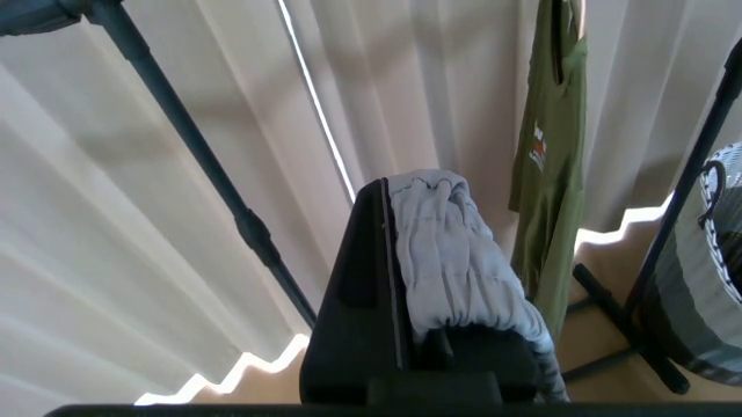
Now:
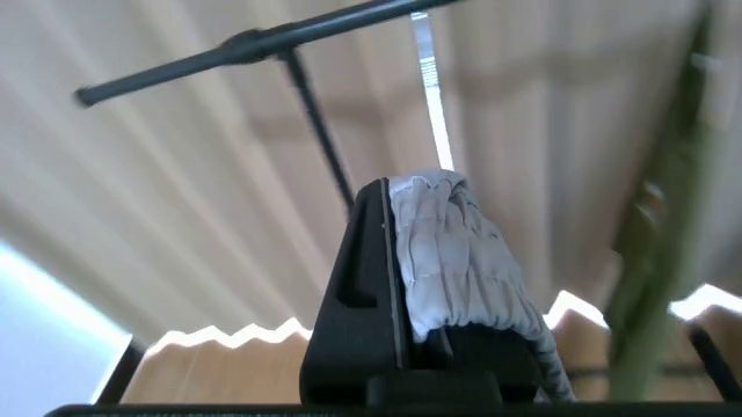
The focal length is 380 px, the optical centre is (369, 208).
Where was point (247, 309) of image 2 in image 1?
[134, 381]
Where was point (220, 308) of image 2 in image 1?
[95, 392]
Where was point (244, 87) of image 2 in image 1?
[61, 96]
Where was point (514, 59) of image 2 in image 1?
[383, 29]
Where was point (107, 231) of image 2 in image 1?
out of view
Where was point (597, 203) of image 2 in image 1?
[483, 168]
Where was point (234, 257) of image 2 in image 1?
[100, 322]
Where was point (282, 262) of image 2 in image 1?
[167, 311]
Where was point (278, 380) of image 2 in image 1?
out of view
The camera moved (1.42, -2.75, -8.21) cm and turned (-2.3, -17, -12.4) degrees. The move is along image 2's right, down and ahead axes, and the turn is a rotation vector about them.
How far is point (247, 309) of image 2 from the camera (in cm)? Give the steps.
In image 1: (134, 381)
Lens distortion: small
Without the rotation = (134, 381) rotated by (2.3, 17, 12.4) degrees = (246, 307)
Parallax in y = 307 - 309 = -2 px, too small to triangulate
Depth by eye ≈ 127.9 cm
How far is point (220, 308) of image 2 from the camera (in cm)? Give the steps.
In image 1: (95, 392)
Lens distortion: small
Without the rotation = (95, 392) rotated by (2.3, 17, 12.4) degrees = (217, 306)
Parallax in x = 217 - 220 = -3 px, too small to triangulate
Depth by eye ≈ 128.8 cm
